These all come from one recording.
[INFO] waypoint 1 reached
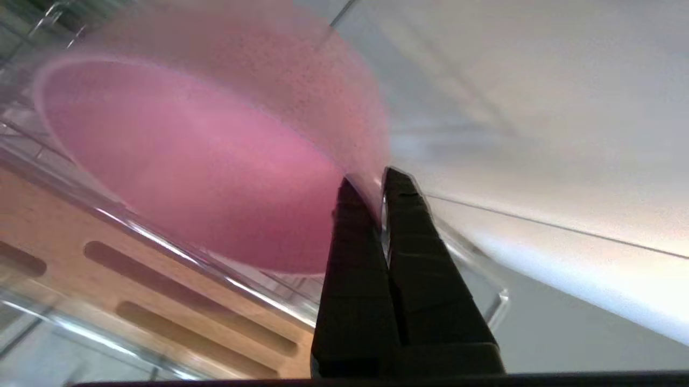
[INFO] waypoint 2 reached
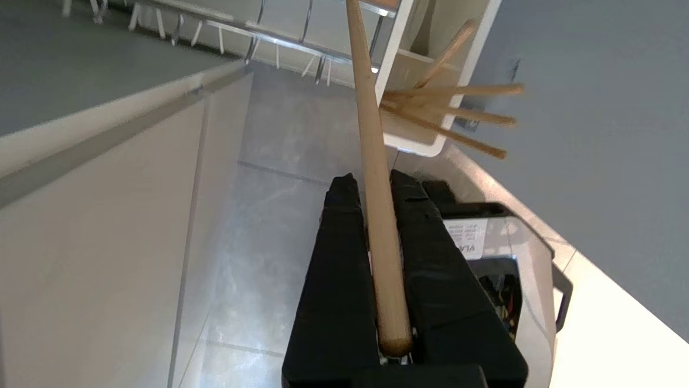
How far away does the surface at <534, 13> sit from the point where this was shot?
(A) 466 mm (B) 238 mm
A
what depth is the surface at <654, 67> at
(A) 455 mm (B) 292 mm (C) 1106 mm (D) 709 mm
B
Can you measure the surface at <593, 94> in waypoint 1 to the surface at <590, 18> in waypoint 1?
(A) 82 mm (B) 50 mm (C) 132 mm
B
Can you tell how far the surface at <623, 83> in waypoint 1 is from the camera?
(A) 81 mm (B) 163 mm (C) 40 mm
B
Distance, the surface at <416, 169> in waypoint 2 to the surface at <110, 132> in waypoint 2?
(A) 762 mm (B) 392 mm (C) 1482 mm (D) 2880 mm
A
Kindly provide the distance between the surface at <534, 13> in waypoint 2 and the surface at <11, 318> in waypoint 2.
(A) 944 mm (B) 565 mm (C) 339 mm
B
